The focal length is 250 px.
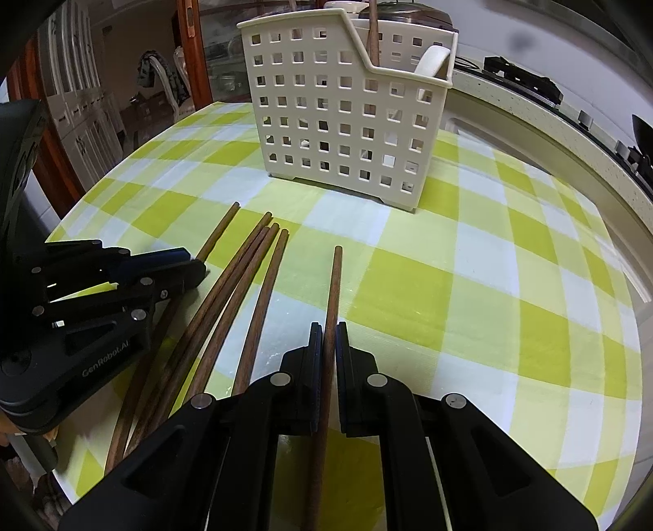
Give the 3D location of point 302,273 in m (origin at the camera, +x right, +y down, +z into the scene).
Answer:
(-0.016, 0.002, 0.158)

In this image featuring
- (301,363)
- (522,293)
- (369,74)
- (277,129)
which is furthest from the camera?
(277,129)

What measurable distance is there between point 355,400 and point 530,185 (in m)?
0.339

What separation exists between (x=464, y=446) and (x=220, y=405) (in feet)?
0.245

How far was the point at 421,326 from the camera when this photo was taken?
13.5 cm

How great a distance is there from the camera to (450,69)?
0.403 feet

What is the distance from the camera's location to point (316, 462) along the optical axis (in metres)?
0.093

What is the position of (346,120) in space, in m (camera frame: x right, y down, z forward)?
(0.012, -0.102, 0.151)

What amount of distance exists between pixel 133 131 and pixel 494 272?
5.065 m

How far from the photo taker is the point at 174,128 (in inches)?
14.46

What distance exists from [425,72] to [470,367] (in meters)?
0.201

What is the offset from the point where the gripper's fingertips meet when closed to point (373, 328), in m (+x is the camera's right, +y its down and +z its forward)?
(0.023, -0.005, 0.006)

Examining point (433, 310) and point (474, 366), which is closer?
point (474, 366)

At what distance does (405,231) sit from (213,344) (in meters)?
0.149

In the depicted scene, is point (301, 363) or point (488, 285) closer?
point (301, 363)

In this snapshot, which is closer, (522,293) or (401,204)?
(522,293)

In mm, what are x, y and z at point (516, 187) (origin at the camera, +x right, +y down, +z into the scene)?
(227, -100, 230)

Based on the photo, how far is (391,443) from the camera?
0.173 ft

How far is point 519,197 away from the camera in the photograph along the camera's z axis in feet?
0.712

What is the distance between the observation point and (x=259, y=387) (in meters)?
0.075

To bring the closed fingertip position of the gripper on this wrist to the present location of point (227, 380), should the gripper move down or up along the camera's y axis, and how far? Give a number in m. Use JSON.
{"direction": "down", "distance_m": 0.022}

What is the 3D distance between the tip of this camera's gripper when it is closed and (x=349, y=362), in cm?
3.7

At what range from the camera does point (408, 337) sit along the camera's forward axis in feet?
0.429

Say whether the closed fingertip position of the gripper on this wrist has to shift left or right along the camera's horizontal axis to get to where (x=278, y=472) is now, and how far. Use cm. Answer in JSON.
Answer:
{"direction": "left", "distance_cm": 2.5}

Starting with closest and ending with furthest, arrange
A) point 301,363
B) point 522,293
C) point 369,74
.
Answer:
point 301,363, point 369,74, point 522,293

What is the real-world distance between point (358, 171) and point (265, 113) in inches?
3.54

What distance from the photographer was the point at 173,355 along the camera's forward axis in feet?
0.393
